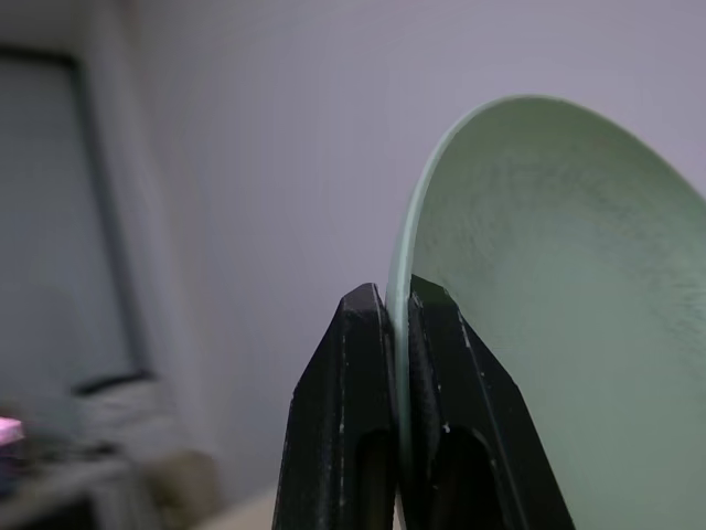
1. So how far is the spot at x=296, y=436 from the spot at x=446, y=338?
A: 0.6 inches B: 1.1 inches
B: 1.1 inches
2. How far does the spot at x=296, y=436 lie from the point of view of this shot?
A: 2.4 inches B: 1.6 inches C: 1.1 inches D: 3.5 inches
A: 2.4 inches
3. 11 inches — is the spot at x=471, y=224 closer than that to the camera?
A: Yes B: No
A: Yes
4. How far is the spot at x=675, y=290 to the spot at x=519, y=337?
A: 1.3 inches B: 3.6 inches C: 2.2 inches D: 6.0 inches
B: 3.6 inches
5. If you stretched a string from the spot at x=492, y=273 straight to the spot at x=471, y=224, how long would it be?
0.7 inches
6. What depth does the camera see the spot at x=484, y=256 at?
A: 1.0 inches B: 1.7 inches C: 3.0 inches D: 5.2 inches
D: 5.2 inches
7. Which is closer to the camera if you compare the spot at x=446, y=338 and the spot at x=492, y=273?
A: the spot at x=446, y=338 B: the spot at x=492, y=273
A: the spot at x=446, y=338
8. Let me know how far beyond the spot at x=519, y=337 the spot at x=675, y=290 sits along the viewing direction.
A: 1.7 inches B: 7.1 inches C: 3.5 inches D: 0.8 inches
A: 1.7 inches
